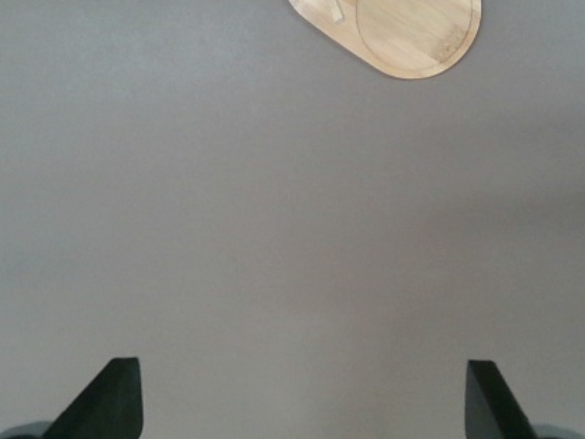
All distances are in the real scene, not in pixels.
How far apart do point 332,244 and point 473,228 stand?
0.525ft

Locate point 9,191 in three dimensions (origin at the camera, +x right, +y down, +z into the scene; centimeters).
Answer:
(-32.7, -3.3, 66.6)

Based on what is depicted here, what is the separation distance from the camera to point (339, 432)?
2.279 ft

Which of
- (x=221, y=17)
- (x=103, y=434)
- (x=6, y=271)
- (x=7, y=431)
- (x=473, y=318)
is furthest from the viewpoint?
(x=7, y=431)

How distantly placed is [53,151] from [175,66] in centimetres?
17.5

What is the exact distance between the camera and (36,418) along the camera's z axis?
2.434 ft

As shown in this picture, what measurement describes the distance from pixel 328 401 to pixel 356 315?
11.8cm

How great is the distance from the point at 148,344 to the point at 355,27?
44.3cm

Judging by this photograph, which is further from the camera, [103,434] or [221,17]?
[221,17]

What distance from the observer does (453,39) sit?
549mm

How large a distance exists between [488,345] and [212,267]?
0.34m

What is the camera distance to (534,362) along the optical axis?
64.0 centimetres

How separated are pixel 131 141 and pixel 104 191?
6.8 centimetres

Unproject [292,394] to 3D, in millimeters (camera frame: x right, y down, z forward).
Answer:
(2, 211, 689)

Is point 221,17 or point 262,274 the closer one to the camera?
point 221,17

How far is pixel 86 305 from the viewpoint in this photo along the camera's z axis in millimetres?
692

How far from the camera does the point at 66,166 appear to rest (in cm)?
64.9

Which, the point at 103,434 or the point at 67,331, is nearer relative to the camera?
the point at 103,434

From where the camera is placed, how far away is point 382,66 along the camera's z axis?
567 millimetres

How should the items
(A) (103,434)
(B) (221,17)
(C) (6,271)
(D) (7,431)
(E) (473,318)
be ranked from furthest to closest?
(D) (7,431) > (C) (6,271) > (E) (473,318) > (B) (221,17) > (A) (103,434)

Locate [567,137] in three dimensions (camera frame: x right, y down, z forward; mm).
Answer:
(297, -88, 568)

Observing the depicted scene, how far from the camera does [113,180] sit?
646 millimetres

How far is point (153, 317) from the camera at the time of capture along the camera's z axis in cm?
68.5
